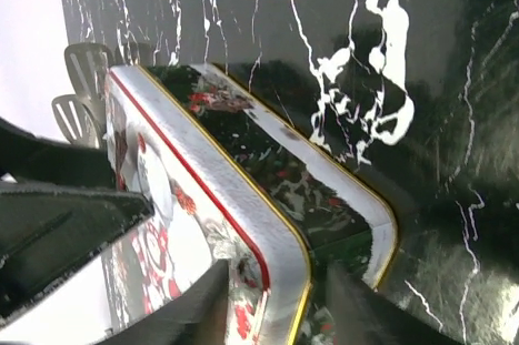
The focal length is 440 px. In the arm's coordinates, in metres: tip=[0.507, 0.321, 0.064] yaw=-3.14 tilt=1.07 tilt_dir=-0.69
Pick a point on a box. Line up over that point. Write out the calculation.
Box: pixel (241, 191)
Where the gripper would land: (279, 268)
Gap right in the picture ≈ -0.018 m
Gap up in the picture ≈ 0.024 m
Picture right, in the arm's axes = (cos(yaw), sin(yaw)) = (cos(-3.14), sin(-3.14)) = (-1.000, -0.002)
Picture up, in the arm's axes = (-sin(yaw), cos(yaw)) = (0.002, -1.000)
Move = gap right × picture right + gap up × picture up = -0.018 × (-1.000, -0.002) + 0.024 × (0.002, -1.000) = (0.018, -0.024) m
Target = tip + move = (0.507, 0.321) + (0.018, -0.024) = (0.525, 0.297) m
Length of the move = √(0.018² + (-0.024)²) = 0.030 m
Lined up before moving (within 0.02 m)? 0.030 ≥ 0.02, so no
